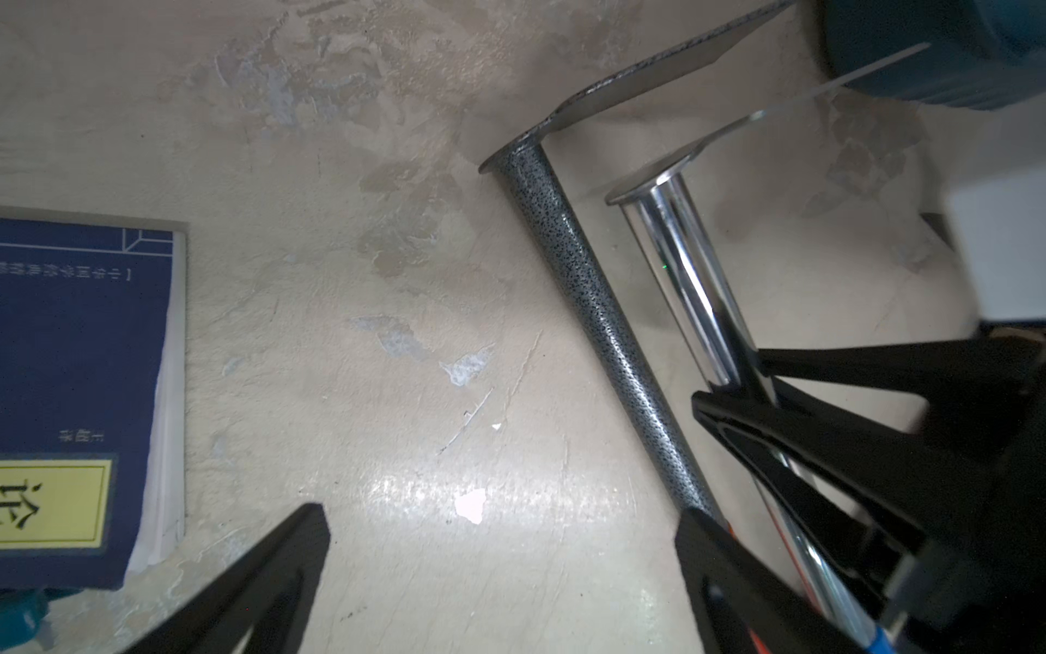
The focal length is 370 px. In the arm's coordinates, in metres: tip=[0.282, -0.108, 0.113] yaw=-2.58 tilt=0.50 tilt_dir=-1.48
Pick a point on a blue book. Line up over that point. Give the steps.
Blue book: at (92, 284)
Where the gripper would land: (462, 418)
Error right in the picture ≈ -0.146 m
Error up in the picture ≈ 0.062 m
Picture right, in the arm's axes = (cos(yaw), sin(yaw)) = (cos(-2.58), sin(-2.58)) = (-0.846, -0.533)
Picture up, in the arm's axes = (-sin(yaw), cos(yaw)) = (0.533, -0.846)
Move = error right × picture right + error up × picture up = -0.146 × (-0.846, -0.533) + 0.062 × (0.533, -0.846) = (0.157, 0.025) m
Target = tip + move = (0.282, -0.108) + (0.157, 0.025) = (0.439, -0.083) m
Length of the move = √(0.157² + 0.025²) = 0.159 m
Lined up before the move (within 0.02 m)? 0.159 ≥ 0.02, so no
